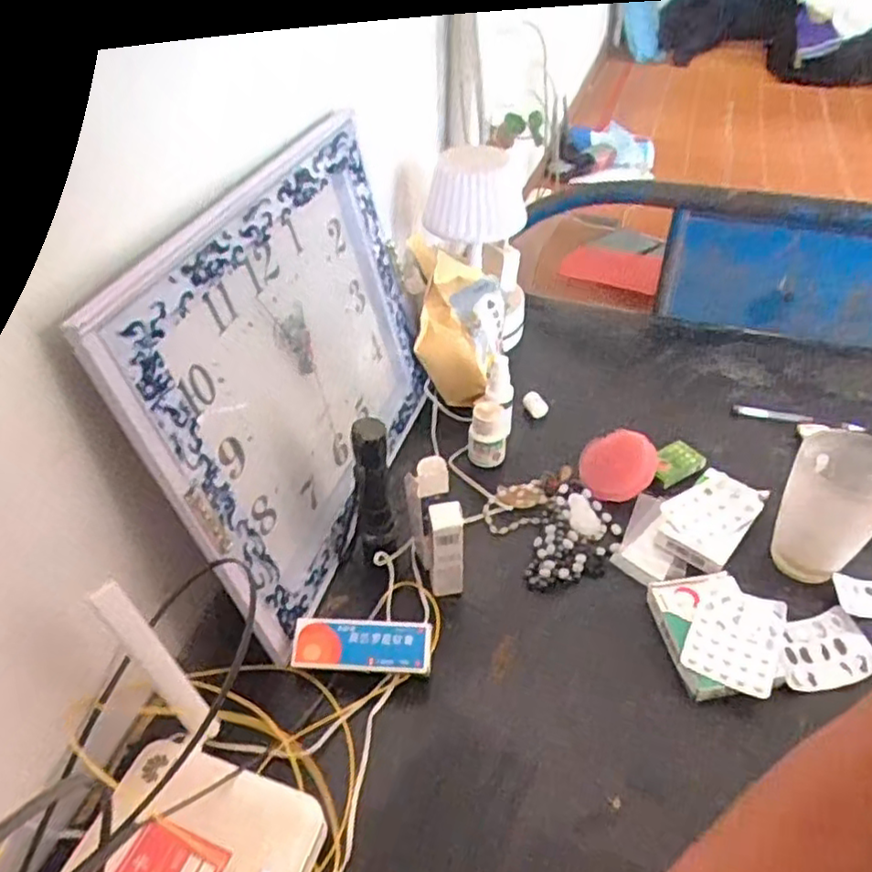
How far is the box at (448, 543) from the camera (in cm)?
58.6
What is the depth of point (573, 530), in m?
0.63
